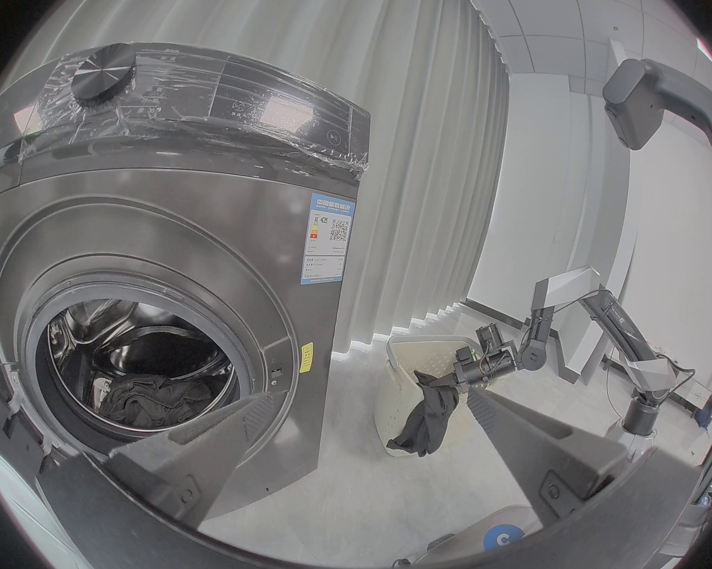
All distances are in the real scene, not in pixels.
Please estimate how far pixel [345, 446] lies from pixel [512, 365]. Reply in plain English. That's roughly 0.566 m.
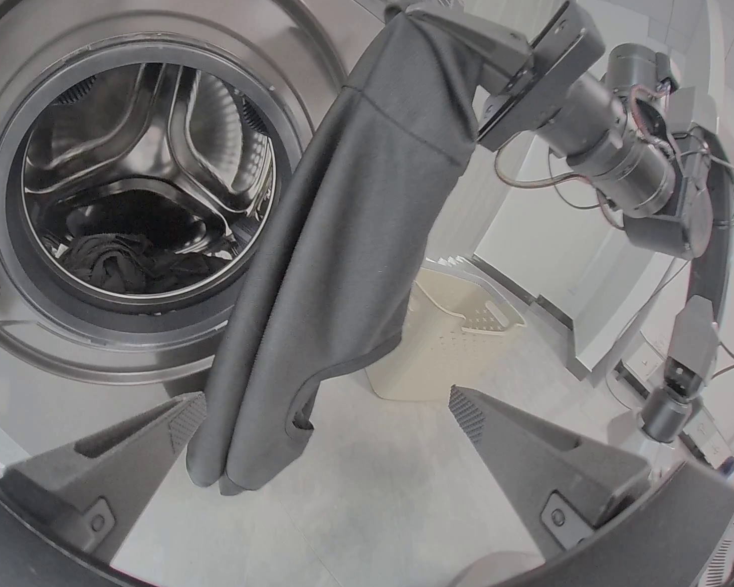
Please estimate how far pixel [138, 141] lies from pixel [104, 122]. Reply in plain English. That's roughly 0.067 m.
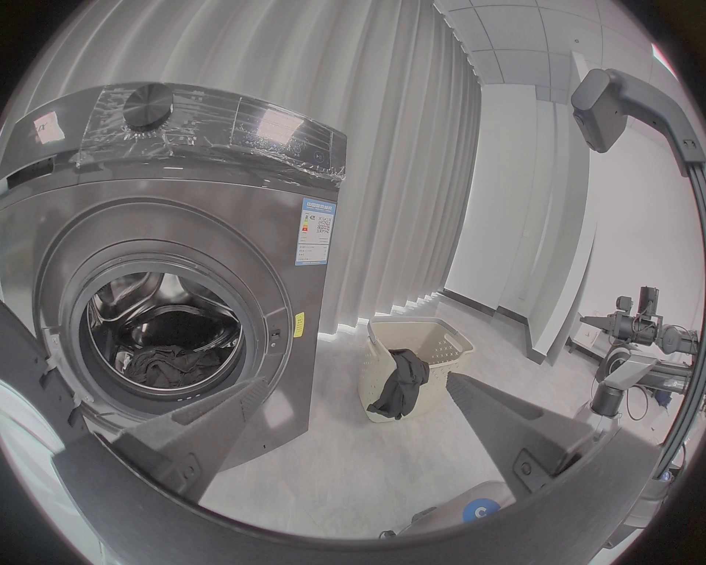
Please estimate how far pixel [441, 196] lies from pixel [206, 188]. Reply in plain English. That's roughly 1.687 m.
